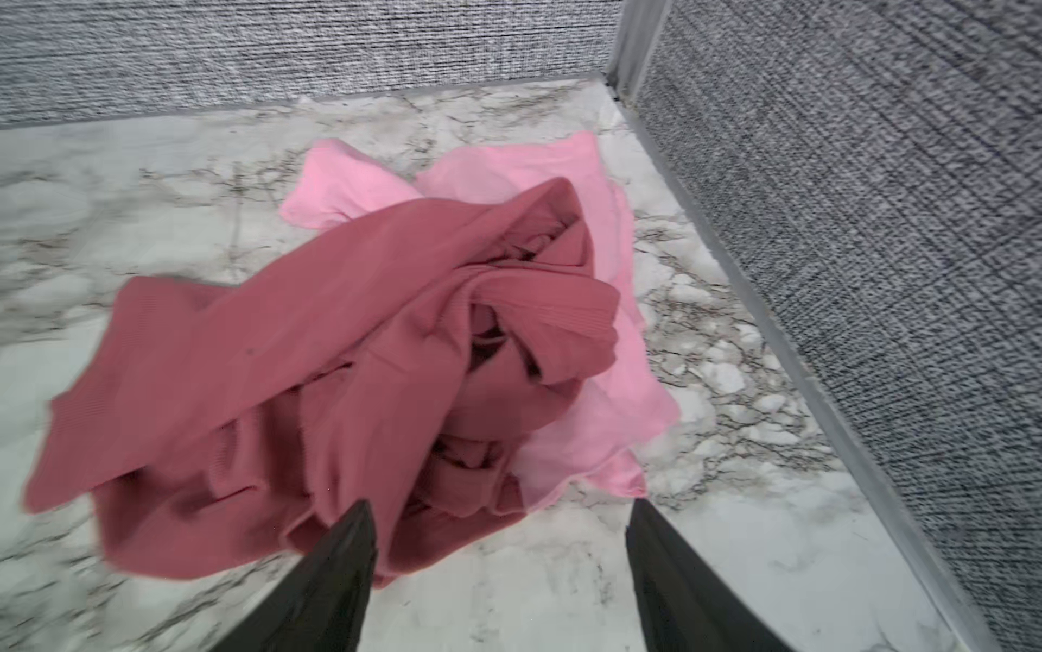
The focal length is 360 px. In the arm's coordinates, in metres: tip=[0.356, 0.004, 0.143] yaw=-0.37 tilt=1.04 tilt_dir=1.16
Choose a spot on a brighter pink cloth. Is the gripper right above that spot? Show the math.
Brighter pink cloth: at (591, 449)
Where the gripper would land: (486, 543)
Offset right in the picture ≈ 0.051 m
Offset up in the picture ≈ 0.037 m
Picture right, in the arm's axes = (cos(yaw), sin(yaw)) = (cos(-0.37), sin(-0.37)) = (0.932, -0.362)
Picture up, in the arm's axes = (-sin(yaw), cos(yaw)) = (0.362, 0.932)
Move = offset right · picture right + offset up · picture up = 0.051 · (0.932, -0.362) + 0.037 · (0.362, 0.932) = (0.061, 0.016) m
New position = tip + move = (0.356, 0.004) + (0.061, 0.016) = (0.417, 0.020) m
Distance to move = √(0.061² + 0.016²) = 0.063 m
Lined up (within 0.02 m)? 0.063 ≥ 0.02, so no
